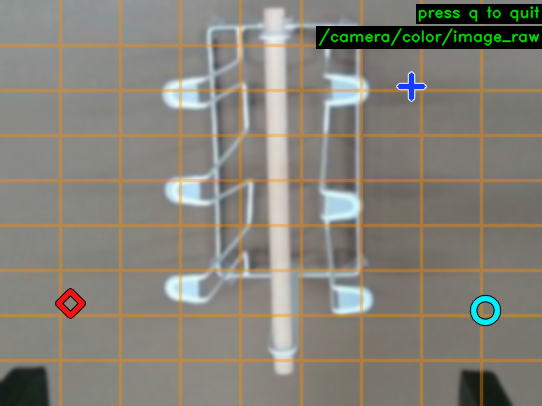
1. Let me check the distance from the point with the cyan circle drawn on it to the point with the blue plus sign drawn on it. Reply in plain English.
Measured in 3D, the distance from the point with the cyan circle drawn on it to the point with the blue plus sign drawn on it is 0.225 meters.
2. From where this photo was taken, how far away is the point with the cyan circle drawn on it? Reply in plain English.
Along the camera's viewing axis, the point with the cyan circle drawn on it is 0.659 meters out.
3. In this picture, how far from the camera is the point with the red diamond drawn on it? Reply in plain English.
The point with the red diamond drawn on it sits 0.682 meters from the camera.
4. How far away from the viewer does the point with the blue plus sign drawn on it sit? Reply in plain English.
The point with the blue plus sign drawn on it is at a depth of 0.607 meters.
